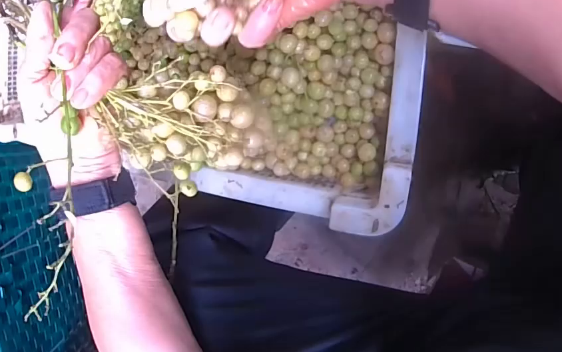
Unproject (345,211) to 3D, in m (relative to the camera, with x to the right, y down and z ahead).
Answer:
(0.052, 0.029, 0.332)

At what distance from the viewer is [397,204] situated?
0.317m

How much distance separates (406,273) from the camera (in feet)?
2.299

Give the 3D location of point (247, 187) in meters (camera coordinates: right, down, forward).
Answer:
(-0.031, 0.011, 0.384)

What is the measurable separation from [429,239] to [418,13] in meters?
0.538

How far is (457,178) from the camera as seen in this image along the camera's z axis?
2.113 feet

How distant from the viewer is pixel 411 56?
0.990 feet

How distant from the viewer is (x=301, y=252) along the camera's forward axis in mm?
770

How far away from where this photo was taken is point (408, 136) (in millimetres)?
324

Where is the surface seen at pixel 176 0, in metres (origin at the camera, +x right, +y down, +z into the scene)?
(-0.062, -0.101, 0.217)

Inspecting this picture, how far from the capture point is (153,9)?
230mm

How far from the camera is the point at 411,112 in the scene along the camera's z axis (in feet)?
1.042

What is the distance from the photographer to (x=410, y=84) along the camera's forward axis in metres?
0.310
